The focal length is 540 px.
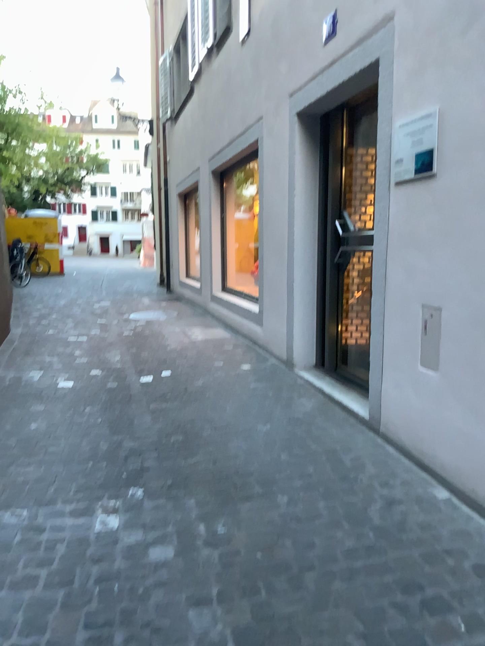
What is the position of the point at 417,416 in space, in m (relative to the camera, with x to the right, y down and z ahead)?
(0.88, 0.51, 2.71)

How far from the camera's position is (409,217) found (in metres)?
2.71

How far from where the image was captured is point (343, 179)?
158 inches

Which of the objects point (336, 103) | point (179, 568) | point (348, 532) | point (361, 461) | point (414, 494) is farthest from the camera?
point (336, 103)

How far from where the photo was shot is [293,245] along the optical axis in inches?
173

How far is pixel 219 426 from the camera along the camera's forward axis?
340 cm

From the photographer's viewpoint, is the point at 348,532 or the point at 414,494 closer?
the point at 348,532

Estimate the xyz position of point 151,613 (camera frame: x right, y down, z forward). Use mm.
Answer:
(-299, 992, 1793)

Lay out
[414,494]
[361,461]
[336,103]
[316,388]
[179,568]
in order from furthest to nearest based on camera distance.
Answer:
[316,388] > [336,103] > [361,461] > [414,494] > [179,568]

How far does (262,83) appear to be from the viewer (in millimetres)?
4715

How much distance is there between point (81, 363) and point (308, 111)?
2.96 metres

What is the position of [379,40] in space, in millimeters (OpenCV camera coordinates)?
(753, -1511, 2947)

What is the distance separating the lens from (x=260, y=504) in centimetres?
244

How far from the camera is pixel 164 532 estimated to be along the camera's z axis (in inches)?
88.3

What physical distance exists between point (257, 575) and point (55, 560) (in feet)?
2.54

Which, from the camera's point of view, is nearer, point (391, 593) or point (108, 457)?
point (391, 593)

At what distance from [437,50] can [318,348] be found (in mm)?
2461

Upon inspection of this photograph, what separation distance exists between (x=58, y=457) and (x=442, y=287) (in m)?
2.19

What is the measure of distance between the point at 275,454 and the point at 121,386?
1.78 m

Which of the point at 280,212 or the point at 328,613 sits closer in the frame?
the point at 328,613

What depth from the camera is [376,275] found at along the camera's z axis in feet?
9.51

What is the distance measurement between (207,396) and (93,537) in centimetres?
188

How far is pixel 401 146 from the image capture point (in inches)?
107
